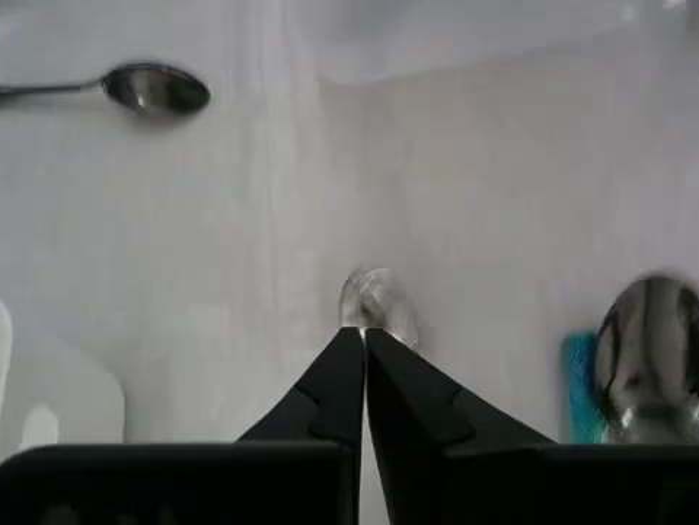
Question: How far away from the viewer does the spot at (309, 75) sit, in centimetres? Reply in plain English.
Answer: In this image, the depth of the spot at (309, 75) is roughly 29.8 centimetres.

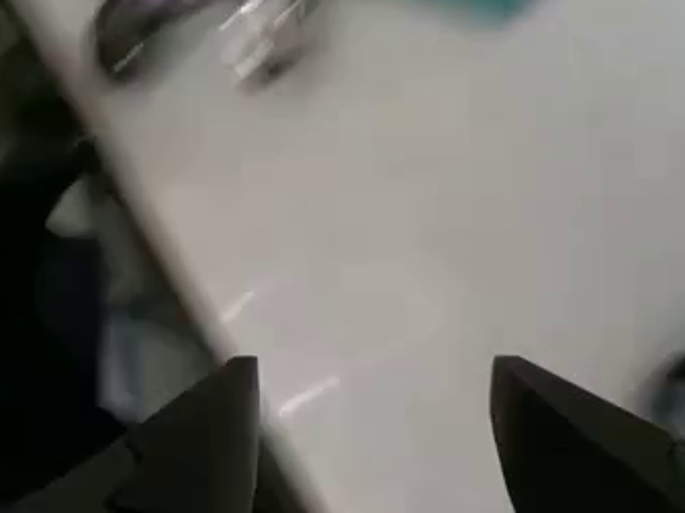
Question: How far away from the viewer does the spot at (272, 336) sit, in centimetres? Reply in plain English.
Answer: In this image, the depth of the spot at (272, 336) is roughly 27.9 centimetres.

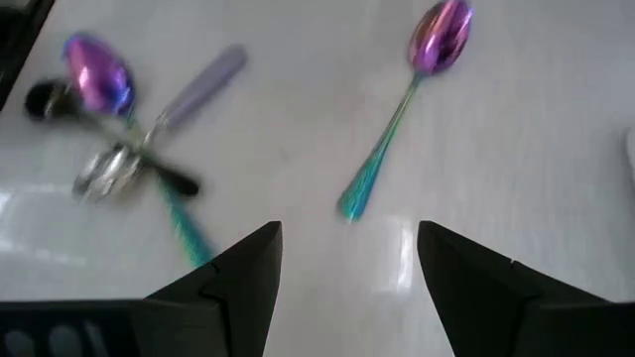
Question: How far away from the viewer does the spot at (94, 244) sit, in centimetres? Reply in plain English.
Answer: In this image, the depth of the spot at (94, 244) is roughly 22.4 centimetres.

